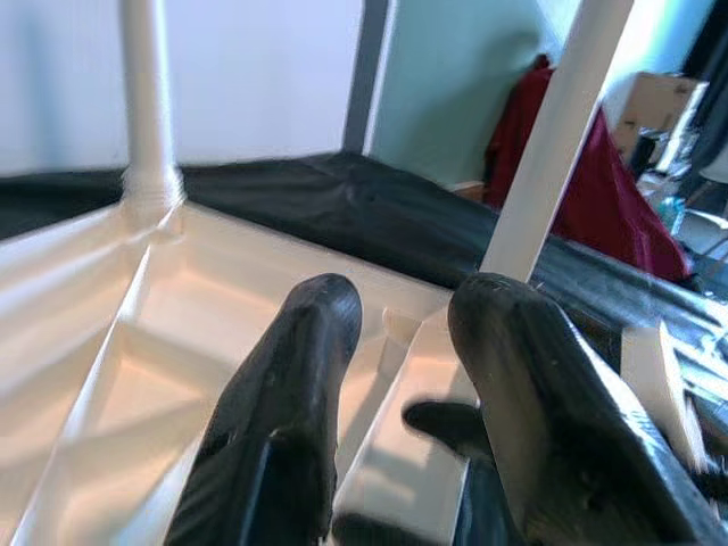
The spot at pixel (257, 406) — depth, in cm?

6.1 cm

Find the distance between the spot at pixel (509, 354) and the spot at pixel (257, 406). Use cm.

3.8 cm

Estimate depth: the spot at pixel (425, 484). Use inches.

9.0 in

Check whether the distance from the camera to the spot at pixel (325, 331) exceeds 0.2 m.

no

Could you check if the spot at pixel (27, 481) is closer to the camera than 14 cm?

no

